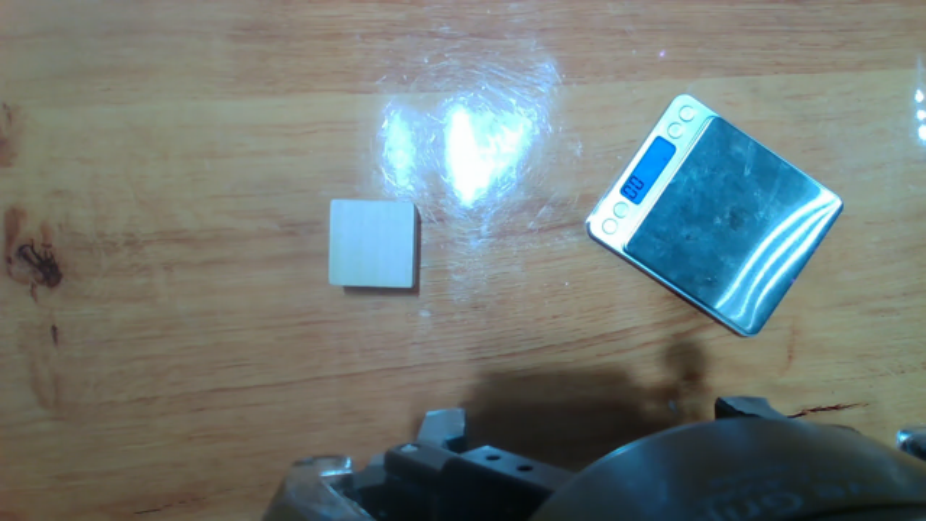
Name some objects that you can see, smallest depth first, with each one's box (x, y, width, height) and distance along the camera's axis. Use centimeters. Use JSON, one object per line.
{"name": "white wooden block", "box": [328, 200, 90, 88], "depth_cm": 37.9}
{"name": "silver digital scale", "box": [586, 96, 256, 240], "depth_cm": 41.0}

